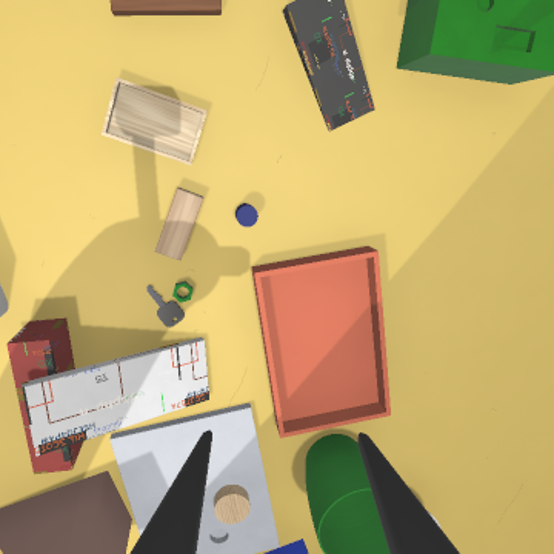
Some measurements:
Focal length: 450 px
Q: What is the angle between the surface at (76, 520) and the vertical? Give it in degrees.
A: approximately 0 deg
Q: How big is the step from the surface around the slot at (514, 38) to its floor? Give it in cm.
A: approximately 0.6 cm
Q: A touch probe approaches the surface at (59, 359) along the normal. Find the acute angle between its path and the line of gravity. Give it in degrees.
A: approximately 89 deg
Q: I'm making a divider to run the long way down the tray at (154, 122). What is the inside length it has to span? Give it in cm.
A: approximately 6.7 cm
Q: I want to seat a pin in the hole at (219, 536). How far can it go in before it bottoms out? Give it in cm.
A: approximately 0.7 cm
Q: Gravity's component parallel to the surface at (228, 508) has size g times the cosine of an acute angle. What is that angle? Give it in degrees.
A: approximately 90 deg
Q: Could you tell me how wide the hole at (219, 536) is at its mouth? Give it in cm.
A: approximately 1.9 cm
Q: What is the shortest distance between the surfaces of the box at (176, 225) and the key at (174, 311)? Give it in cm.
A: approximately 3.3 cm
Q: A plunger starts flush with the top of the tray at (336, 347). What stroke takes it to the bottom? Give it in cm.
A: approximately 1.9 cm
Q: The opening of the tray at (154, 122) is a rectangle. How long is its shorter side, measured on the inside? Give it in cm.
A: approximately 3.9 cm
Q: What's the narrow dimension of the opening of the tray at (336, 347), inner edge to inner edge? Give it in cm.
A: approximately 10.0 cm
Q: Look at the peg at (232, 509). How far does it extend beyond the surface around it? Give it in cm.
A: approximately 1.4 cm
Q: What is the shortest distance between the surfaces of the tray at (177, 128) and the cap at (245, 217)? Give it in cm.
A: approximately 5.2 cm
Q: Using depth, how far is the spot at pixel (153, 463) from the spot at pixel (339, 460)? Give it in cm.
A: approximately 17.7 cm
